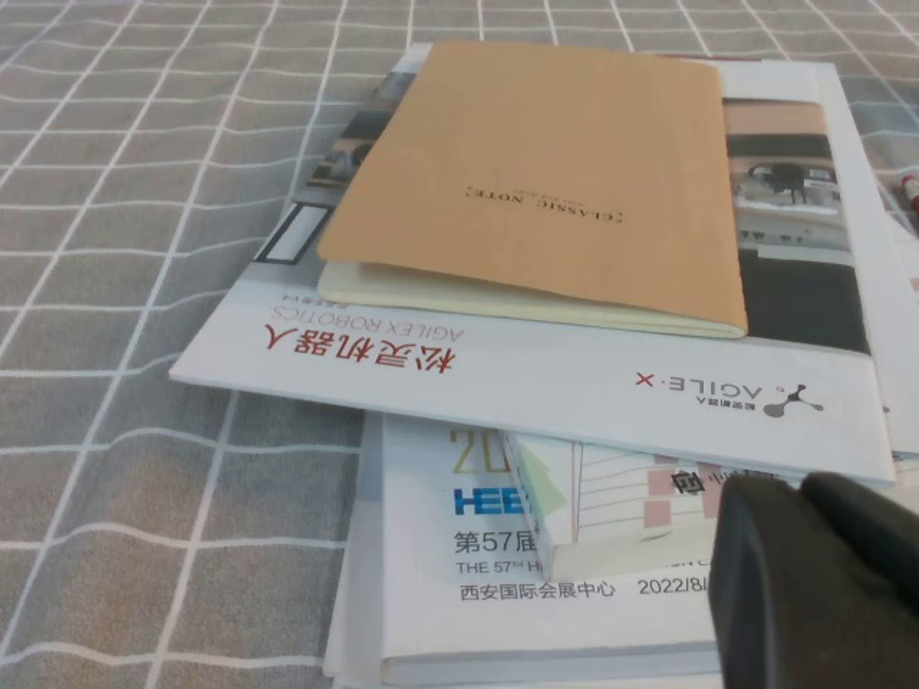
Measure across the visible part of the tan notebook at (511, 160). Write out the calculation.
True span ~ 14.3 cm
Edges: (379, 139), (731, 197)
Span in the image = sqrt((731 - 379)**2 + (197 - 139)**2) = 357 px
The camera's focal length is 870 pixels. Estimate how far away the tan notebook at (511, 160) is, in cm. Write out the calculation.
Depth = focal length * true span / span in the image = 870 * 14.3 / 357 = 34.8 cm
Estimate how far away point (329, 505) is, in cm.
28.2
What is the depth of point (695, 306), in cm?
28.8
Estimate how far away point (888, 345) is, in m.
0.28
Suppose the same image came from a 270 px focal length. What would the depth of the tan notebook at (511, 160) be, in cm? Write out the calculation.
Depth = focal length * true span / span in the image = 270 * 14.3 / 357 = 10.8 cm
